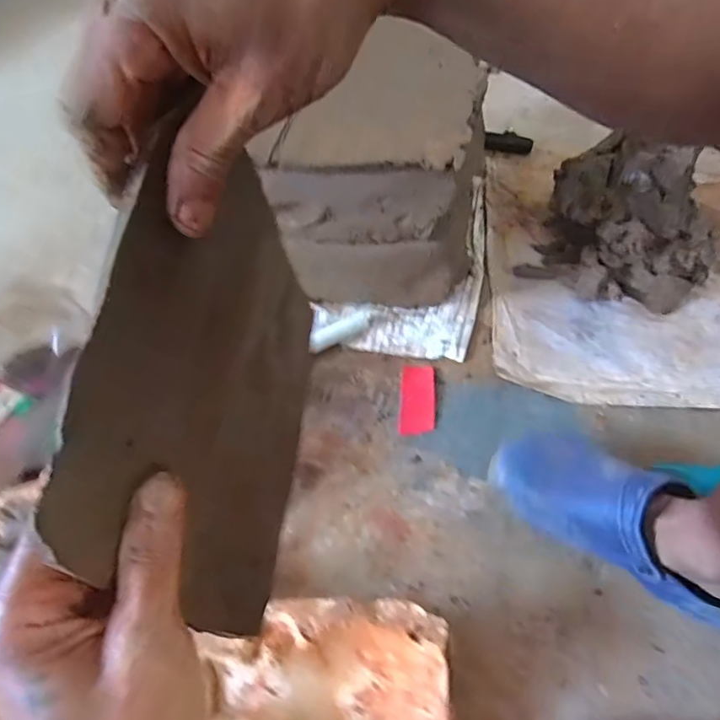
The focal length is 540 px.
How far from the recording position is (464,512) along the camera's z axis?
614mm

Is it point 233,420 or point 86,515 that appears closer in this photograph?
point 86,515

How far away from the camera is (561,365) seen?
0.73 m

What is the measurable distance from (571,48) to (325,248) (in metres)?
0.51

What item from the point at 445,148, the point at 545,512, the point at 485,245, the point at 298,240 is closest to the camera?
the point at 545,512

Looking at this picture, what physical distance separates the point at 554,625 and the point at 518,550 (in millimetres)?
79

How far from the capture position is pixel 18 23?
1.76 m

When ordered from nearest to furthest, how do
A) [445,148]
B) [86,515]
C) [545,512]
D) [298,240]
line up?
[86,515] → [545,512] → [445,148] → [298,240]

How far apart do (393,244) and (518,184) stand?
394mm

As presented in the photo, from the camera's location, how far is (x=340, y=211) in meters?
0.67

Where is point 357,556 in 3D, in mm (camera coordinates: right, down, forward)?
(-3, 213, 587)

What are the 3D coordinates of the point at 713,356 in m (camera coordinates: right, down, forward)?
(0.469, -0.005, 0.723)

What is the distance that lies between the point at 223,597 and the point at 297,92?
0.787 ft

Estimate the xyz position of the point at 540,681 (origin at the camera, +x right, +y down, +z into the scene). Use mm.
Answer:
(168, 301, 505)

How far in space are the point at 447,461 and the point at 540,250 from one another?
1.333 feet

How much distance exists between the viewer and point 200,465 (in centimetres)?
25.9

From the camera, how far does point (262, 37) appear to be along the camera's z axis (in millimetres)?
182

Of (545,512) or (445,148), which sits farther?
(445,148)

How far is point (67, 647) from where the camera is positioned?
0.19 m

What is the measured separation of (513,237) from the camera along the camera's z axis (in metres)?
0.89

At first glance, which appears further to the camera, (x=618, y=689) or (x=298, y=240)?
(x=298, y=240)

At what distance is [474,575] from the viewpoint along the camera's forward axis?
1.877 ft

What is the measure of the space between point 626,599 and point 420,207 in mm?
476
